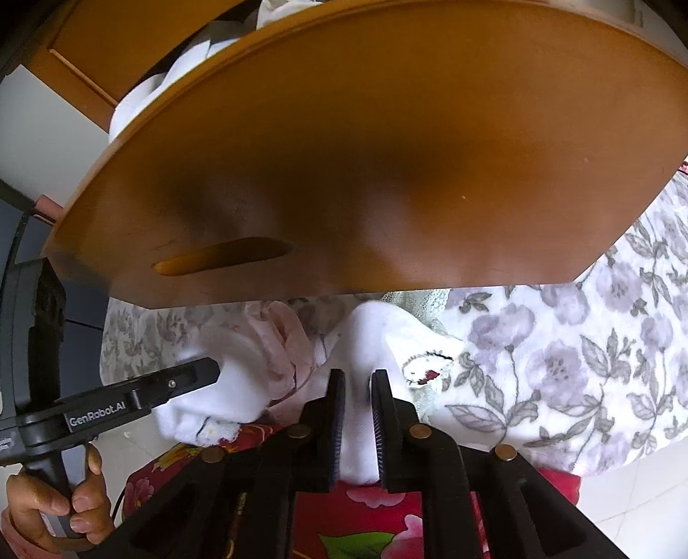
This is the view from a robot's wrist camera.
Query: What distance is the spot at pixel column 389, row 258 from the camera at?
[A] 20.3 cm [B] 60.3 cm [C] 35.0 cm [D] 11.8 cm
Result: [D]
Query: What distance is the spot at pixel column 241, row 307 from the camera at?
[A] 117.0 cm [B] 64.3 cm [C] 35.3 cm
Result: [C]
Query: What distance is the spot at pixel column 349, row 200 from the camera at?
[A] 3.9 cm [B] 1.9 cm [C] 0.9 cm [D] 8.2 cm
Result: [D]
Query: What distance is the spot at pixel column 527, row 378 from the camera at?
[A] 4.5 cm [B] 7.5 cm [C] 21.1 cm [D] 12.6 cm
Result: [C]
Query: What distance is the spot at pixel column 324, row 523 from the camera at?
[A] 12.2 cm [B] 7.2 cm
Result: [A]
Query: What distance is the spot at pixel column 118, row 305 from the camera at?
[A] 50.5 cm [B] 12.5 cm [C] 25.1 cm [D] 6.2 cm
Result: [A]
